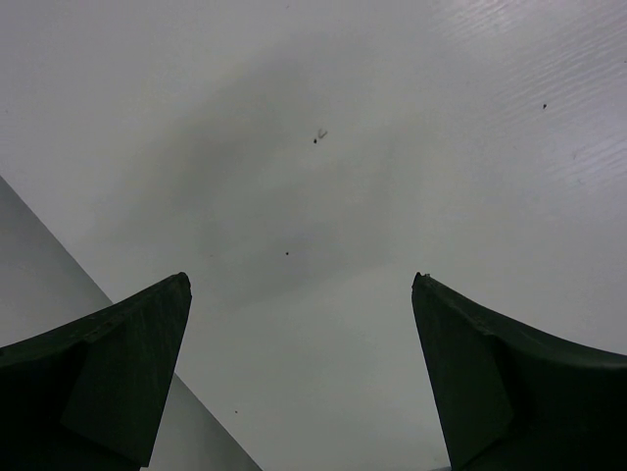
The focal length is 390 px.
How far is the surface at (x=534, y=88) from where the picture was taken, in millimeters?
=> 217 mm
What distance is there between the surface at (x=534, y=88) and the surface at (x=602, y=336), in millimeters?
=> 189 mm
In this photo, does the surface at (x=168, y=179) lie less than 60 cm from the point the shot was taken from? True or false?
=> true
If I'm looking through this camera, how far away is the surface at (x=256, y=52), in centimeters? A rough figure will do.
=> 24 cm
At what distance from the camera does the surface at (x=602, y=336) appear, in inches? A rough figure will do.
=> 11 in
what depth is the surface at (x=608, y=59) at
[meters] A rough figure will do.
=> 0.20 m
